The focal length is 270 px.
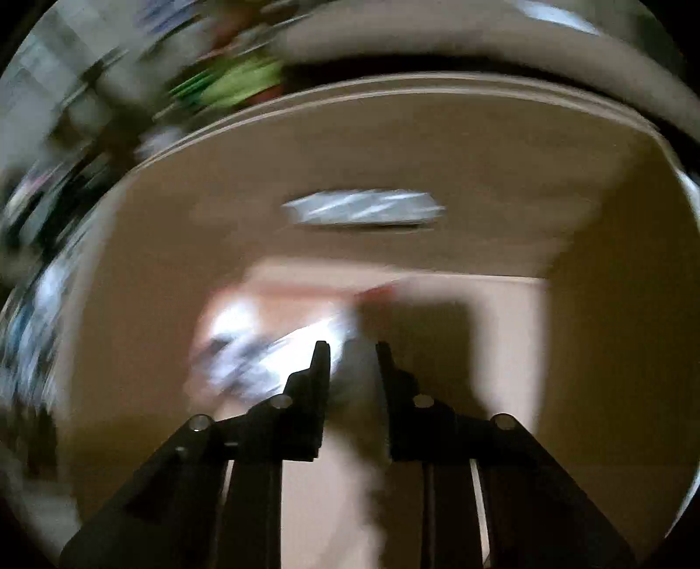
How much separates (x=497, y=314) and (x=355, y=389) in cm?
9.2

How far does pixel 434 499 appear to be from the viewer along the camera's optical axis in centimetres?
4.3

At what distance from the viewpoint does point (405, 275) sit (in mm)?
168

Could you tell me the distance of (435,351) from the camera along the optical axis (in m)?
0.140

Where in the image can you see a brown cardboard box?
[438,153]

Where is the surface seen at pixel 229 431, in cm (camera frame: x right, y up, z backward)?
(-3.5, -4.4, -6.7)

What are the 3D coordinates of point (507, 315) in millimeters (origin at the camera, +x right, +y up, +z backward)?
(91, -17, -133)

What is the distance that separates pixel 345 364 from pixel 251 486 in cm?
11.2

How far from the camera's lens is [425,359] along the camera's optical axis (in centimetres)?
14.0

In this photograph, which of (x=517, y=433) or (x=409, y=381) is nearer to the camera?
(x=517, y=433)

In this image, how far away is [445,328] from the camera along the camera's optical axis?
0.144m

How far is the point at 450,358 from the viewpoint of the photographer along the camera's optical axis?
13.6cm

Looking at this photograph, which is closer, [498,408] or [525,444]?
[525,444]

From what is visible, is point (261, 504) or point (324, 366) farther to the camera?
point (324, 366)

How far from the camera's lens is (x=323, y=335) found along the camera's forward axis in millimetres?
166

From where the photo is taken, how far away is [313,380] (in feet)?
0.298

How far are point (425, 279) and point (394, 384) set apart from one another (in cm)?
9.2

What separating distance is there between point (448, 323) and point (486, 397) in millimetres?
48
